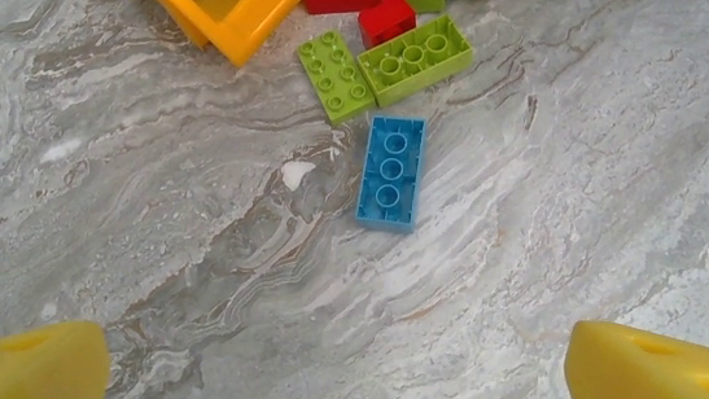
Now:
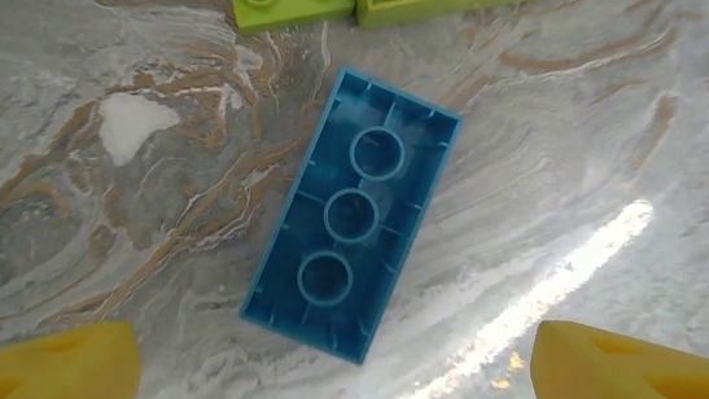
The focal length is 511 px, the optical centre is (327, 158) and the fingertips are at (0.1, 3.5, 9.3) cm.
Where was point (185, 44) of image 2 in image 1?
[311, 136]
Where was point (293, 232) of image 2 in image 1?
[370, 184]
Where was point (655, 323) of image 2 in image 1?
[567, 195]
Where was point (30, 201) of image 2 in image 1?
[258, 215]
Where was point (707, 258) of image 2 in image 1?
[582, 158]
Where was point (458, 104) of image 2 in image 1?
[432, 126]
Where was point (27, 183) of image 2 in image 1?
[256, 208]
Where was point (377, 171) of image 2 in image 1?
[398, 149]
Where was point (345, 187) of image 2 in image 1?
[386, 158]
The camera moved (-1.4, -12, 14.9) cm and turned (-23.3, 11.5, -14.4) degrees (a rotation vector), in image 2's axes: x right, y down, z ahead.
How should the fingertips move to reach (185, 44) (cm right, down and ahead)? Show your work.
Same point in image 1: (311, 136)
Lens distortion: small
Corrected for the turn = (311, 136) rotated by (23.3, -11.5, 14.4) degrees = (234, -109)
Disparity in y = -109 - 44 = -153 px
Pixels from centre = -109 - 158 = -267 px
Depth = (focal length * move down - pixels from centre * move ahead) / disparity = (511 * (-12) - (-267) * 14.9) / (-153) = (-6132 - (-3978.3)) / (-153) = -2153.7 / (-153) = 14.1 cm
Right of the camera = (x - centre x) * depth / focal length = (185 - 327) * 14.1 / 511 = -3.9 cm
Down from the camera = (y - centre y) * depth / focal length = (44 - 158) * 14.1 / 511 = -3.1 cm
From the fingertips = (right, down, depth) - fingertips = (-3.9, -3.1, 14.1) - (0.1, 3.5, 9.3) = (-4.0, -6.6, 4.8) cm
Between the fingers? no
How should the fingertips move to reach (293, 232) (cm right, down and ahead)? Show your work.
Same point in image 1: (370, 184)
Lens distortion: small
Corrected for the turn = (370, 184) rotated by (23.3, -11.5, 14.4) degrees = (285, -33)
Disparity in y = -33 - 232 = -265 px
Pixels from centre = -33 - 158 = -191 px
Depth = (focal length * move down - pixels from centre * move ahead) / disparity = (511 * (-12) - (-191) * 14.9) / (-265) = (-6132 - (-2845.9)) / (-265) = -3286.1 / (-265) = 12.4 cm
Right of the camera = (x - centre x) * depth / focal length = (293 - 327) * 12.4 / 511 = -0.8 cm
Down from the camera = (y - centre y) * depth / focal length = (232 - 158) * 12.4 / 511 = 1.8 cm
From the fingertips = (right, down, depth) - fingertips = (-0.8, 1.8, 12.4) - (0.1, 3.5, 9.3) = (-0.9, -1.7, 3.1) cm
Between the fingers? no
